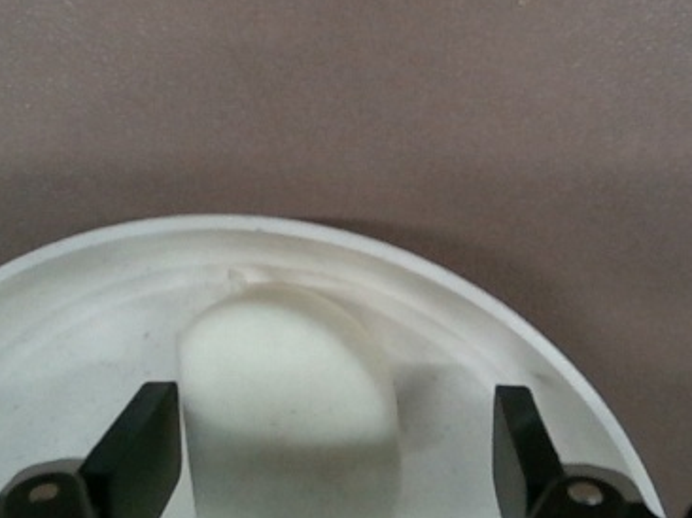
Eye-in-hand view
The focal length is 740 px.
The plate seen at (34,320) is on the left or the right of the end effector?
left
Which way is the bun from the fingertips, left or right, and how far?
left by 0.007 metres
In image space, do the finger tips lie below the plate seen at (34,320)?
yes
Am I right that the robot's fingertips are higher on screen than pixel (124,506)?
yes
